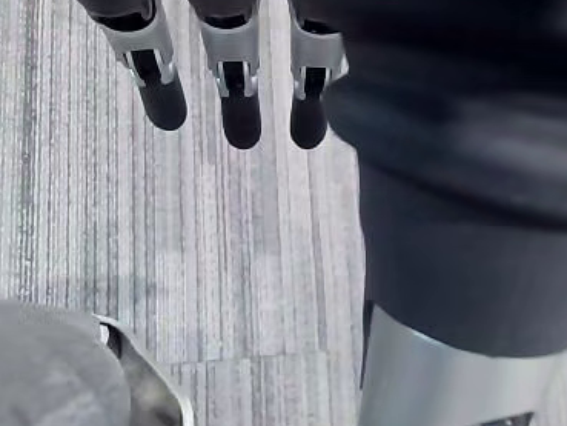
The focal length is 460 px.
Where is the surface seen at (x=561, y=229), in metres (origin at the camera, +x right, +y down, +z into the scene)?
(0.036, 0.002, 0.058)

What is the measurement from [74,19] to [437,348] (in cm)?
51.1

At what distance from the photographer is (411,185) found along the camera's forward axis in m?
0.064

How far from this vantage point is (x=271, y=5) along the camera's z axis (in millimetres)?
575

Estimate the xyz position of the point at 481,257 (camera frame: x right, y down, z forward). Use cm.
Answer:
(2.8, 0.6, 6.3)

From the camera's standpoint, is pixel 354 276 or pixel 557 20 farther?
pixel 354 276

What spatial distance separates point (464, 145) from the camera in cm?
5.7

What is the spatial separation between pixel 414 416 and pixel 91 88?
1.539 ft

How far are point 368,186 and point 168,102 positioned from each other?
0.374ft

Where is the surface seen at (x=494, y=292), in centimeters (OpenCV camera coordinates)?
(3.1, 1.2, 6.6)

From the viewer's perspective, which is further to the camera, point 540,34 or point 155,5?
point 155,5

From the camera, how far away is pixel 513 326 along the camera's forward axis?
69 mm

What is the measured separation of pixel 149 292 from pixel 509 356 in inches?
16.75

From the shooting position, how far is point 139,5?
0.334ft

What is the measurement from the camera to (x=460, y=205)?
2.38 inches

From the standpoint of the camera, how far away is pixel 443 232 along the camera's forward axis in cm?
6.3

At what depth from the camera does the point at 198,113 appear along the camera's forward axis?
51.5 cm

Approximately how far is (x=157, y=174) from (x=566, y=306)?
45.4 cm

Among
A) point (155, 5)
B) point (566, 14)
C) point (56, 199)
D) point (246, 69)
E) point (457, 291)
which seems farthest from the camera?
point (56, 199)

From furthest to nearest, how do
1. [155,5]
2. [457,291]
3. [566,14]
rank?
[155,5], [457,291], [566,14]

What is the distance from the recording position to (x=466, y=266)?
6.4cm

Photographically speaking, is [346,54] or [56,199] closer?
[346,54]

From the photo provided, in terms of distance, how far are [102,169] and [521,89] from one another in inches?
18.05
